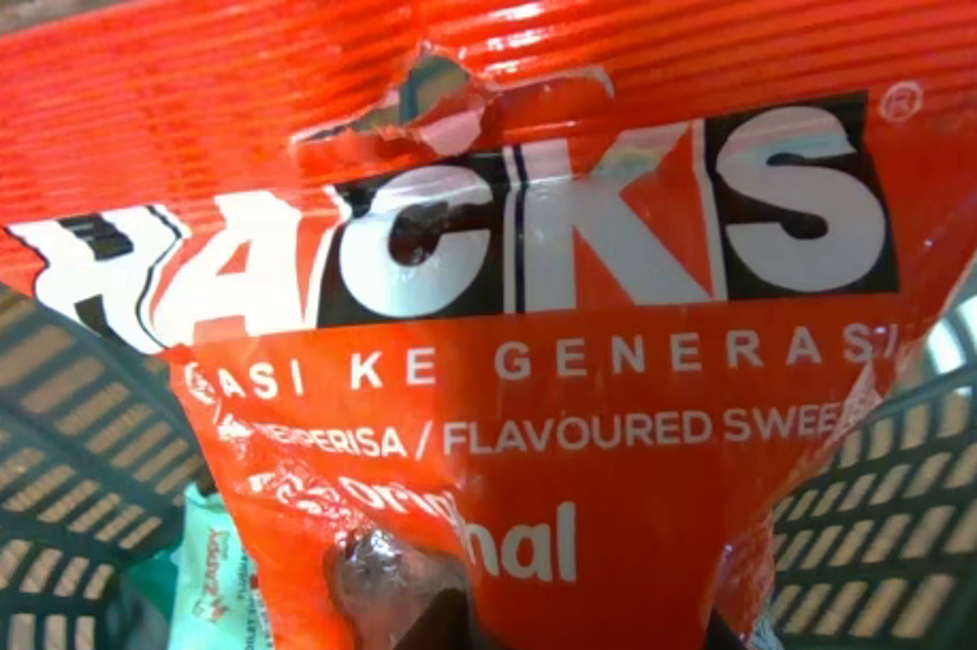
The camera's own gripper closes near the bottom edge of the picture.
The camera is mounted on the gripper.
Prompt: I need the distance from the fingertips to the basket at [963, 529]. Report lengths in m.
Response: 0.202

